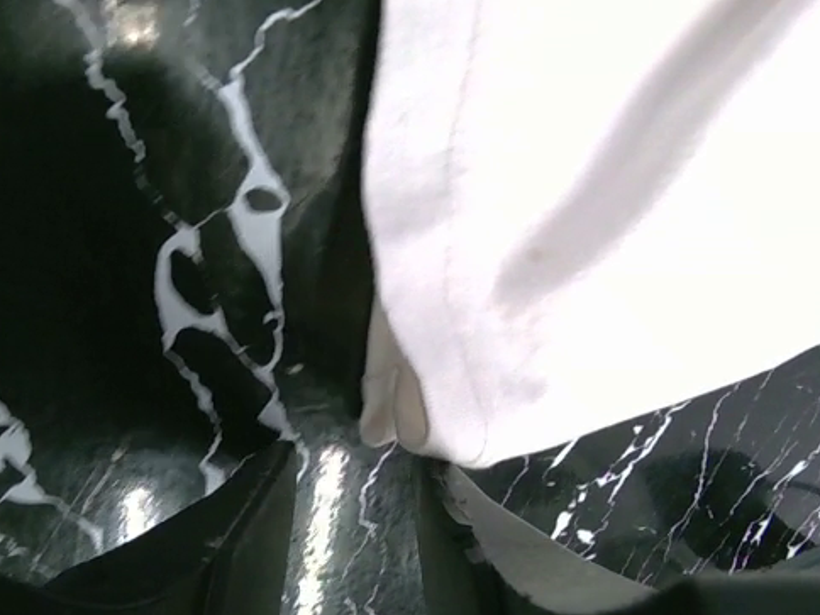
Q1. is the gripper right of the white cloth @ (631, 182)
A1. Nope

Q2. How far forward of the tool tip is the white cloth, along the tool axis?
A2. 45 mm

